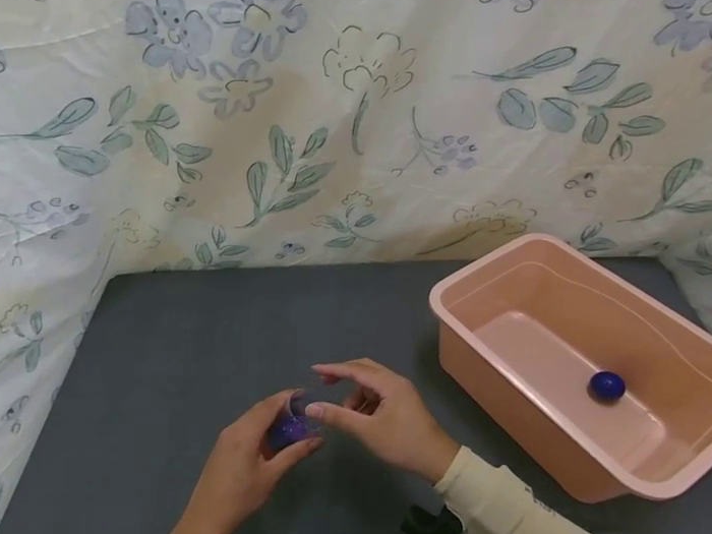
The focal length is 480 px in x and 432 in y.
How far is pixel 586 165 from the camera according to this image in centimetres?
69.7

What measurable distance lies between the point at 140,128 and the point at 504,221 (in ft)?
1.87

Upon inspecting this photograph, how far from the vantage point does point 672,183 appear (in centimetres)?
72.6

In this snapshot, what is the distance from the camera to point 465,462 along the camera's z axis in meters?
0.44

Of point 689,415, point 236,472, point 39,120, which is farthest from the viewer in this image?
point 689,415

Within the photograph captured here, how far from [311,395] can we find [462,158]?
408 mm

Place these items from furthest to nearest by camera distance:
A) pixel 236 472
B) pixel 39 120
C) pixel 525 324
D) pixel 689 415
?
pixel 525 324 > pixel 689 415 > pixel 39 120 > pixel 236 472

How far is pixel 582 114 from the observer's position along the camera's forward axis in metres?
0.61

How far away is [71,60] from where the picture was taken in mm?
468

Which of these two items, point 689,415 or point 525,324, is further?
point 525,324

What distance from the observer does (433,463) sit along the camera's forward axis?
437mm

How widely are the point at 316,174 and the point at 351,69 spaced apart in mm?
181

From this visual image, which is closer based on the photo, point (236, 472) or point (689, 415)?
point (236, 472)

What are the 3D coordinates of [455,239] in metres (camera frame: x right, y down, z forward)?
(0.167, -0.053, 0.811)

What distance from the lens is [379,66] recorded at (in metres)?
0.53

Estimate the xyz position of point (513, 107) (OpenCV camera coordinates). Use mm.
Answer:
(200, -226, 607)

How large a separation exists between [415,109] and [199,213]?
38.1 cm

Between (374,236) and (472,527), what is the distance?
491mm

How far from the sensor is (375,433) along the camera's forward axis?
1.473 feet

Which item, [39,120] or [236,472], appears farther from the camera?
[39,120]

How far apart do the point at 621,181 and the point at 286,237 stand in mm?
524

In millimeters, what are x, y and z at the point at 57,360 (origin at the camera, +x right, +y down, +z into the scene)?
(-459, 160, 719)

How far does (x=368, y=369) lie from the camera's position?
0.48m
